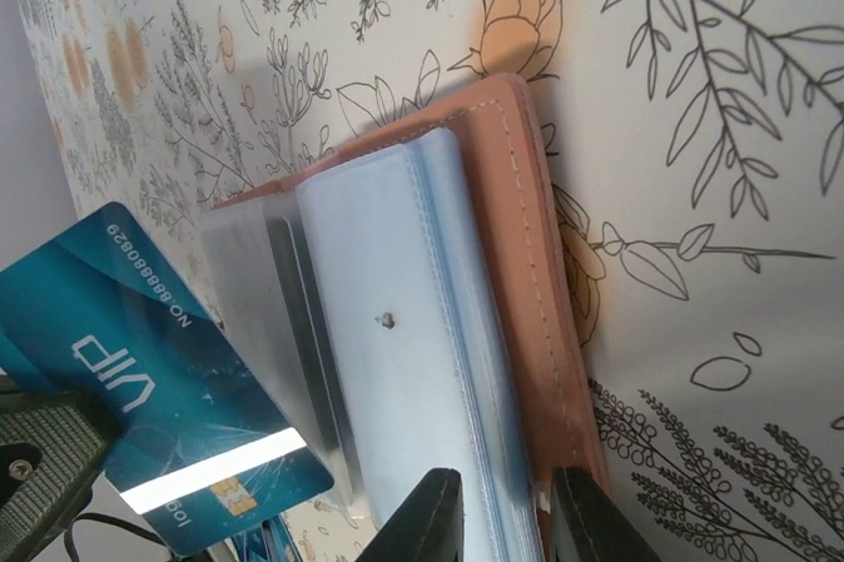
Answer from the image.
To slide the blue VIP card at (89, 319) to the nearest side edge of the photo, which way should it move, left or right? left
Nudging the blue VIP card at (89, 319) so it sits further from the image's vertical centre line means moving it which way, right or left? left
